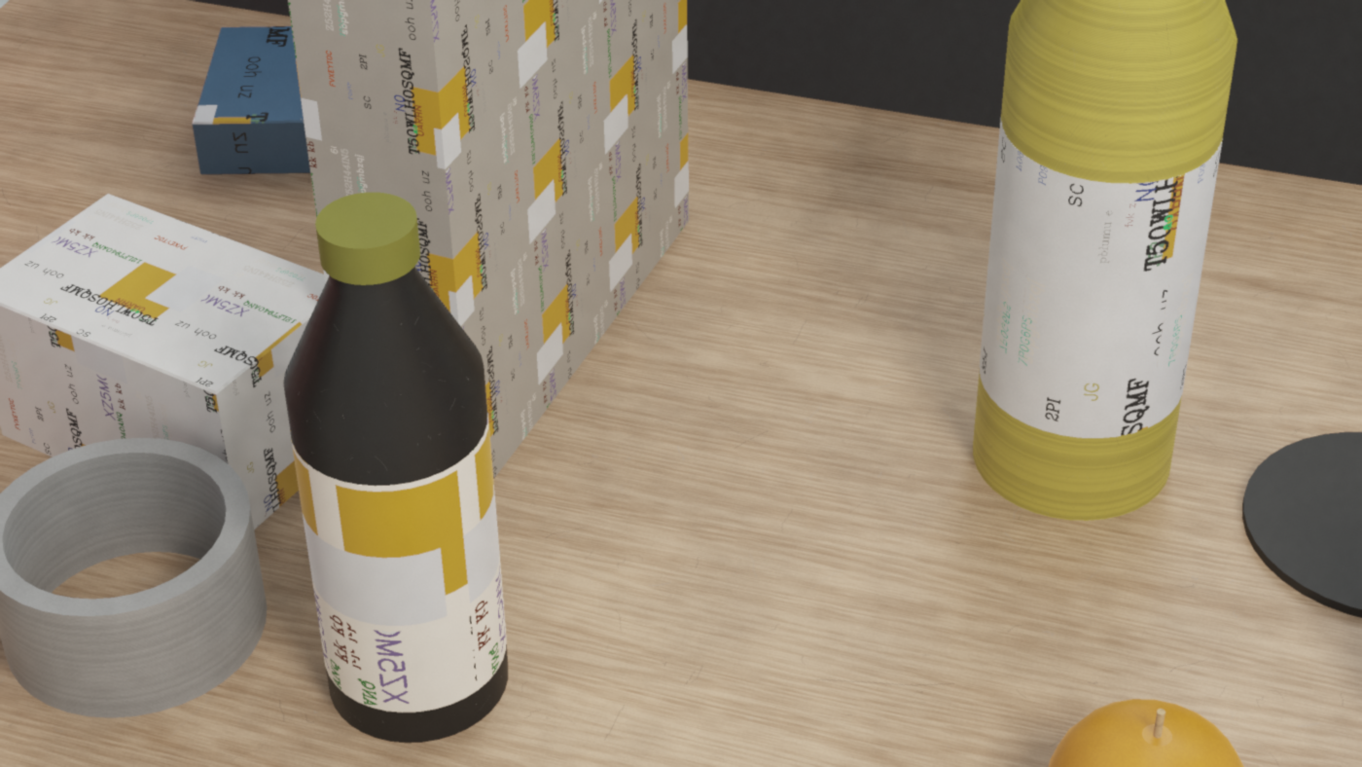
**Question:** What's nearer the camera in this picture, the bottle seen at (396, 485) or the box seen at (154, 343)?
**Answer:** the bottle

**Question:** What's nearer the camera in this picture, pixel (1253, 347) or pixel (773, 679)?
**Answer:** pixel (773, 679)

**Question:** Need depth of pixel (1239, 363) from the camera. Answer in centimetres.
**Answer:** 93.7 cm

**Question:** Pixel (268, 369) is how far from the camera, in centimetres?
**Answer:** 83.7 cm

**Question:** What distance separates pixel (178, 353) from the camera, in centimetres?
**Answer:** 83.2 cm

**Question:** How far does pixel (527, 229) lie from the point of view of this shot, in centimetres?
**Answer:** 85.7 cm

